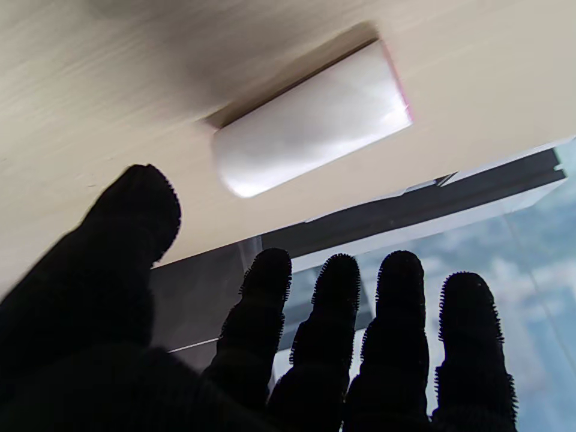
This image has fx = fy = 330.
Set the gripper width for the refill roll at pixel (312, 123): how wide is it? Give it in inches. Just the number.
1.6
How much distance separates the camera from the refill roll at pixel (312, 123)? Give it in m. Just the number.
0.161
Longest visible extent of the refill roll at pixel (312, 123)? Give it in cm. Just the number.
10.1
